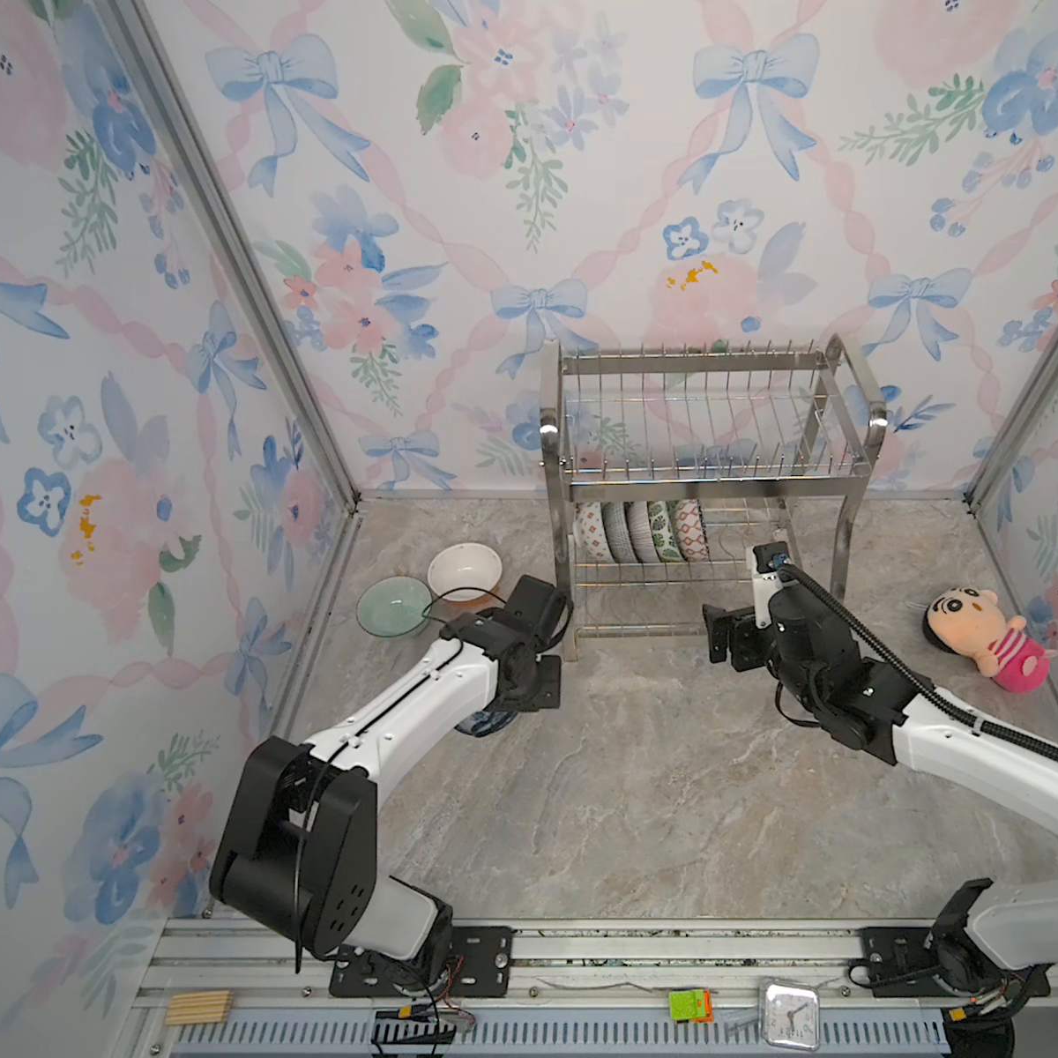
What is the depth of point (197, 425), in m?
0.841
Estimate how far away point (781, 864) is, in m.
0.827
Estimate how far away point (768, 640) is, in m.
0.712
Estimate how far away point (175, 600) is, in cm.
78.3
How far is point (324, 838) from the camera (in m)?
0.428
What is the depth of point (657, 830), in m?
0.853
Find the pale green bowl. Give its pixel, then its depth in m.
(391, 603), 1.028 m
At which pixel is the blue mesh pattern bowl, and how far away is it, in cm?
(691, 531), 102.4 cm
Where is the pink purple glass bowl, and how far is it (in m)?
(643, 540), 1.023 m
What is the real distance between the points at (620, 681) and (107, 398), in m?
0.704
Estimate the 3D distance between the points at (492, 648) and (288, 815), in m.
0.209
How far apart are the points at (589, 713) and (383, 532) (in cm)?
52.0
